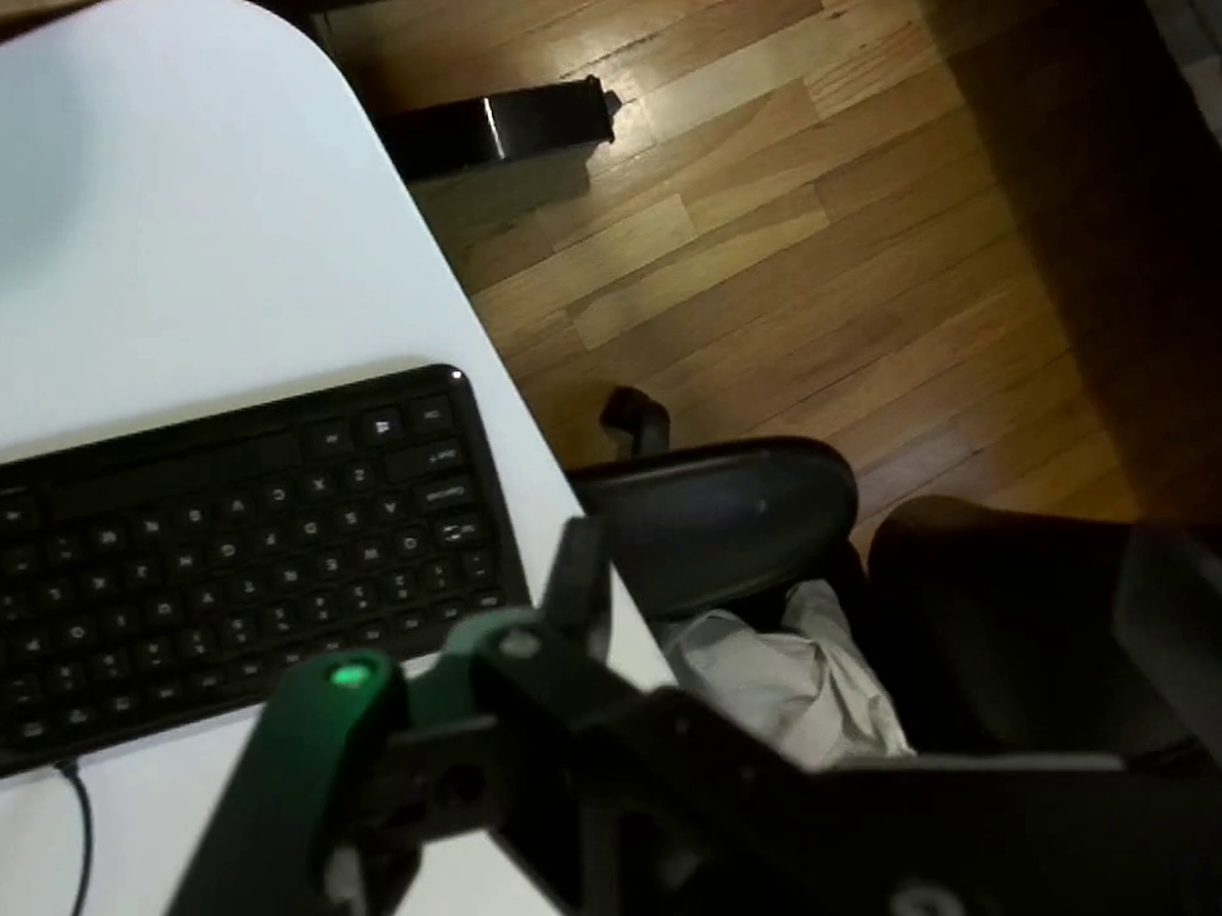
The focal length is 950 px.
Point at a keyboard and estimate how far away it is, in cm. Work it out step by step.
Location: (98, 585)
Endpoints: (113, 438), (194, 720)
Apparent span = sqrt((194 - 113)^2 + (720 - 438)^2) = 293 px
Real span ≈ 13.7 cm
Depth = focal length * real span / apparent span = 950 * 13.7 / 293 = 44.4 cm
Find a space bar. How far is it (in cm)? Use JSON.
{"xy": [87, 498], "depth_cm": 43.5}
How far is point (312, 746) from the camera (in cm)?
9.6
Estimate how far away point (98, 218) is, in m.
0.444
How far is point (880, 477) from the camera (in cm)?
135.2
